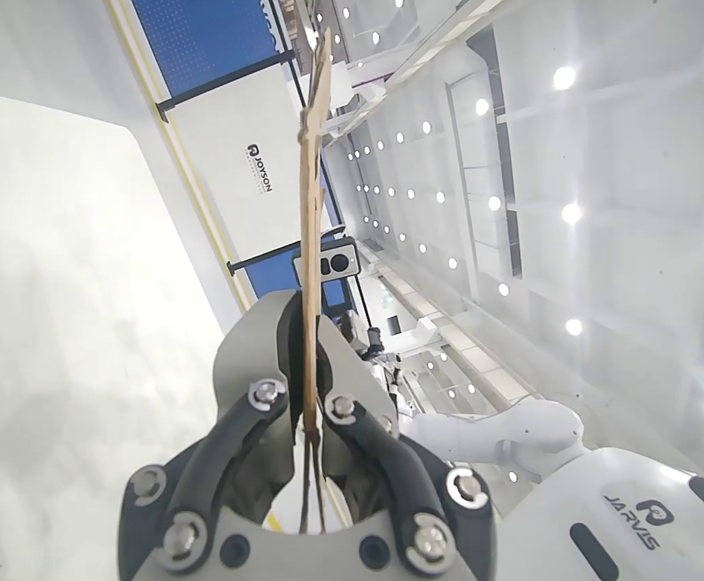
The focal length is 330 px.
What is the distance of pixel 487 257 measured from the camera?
558.7cm

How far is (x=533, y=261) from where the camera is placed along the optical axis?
4818mm

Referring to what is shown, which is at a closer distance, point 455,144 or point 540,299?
point 540,299

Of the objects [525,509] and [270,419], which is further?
[525,509]

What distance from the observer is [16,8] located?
1167 mm

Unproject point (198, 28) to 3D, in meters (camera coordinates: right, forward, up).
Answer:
(-1.174, 2.472, 2.032)

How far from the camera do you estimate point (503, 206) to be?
5110 mm

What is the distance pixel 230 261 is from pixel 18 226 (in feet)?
9.905

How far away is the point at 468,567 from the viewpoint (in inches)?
2.11

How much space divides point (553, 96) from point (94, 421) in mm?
4939

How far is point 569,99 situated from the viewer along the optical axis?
12.394 ft

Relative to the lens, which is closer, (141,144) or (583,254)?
(141,144)

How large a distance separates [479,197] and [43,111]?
5727 millimetres

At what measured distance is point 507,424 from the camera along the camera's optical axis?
596 mm

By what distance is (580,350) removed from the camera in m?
4.469

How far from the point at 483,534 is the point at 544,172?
502.9 cm

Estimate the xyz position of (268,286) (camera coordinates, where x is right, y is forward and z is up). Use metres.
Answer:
(-0.838, 3.275, 0.047)

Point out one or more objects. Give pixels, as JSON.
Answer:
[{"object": "carton", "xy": [310, 178]}]
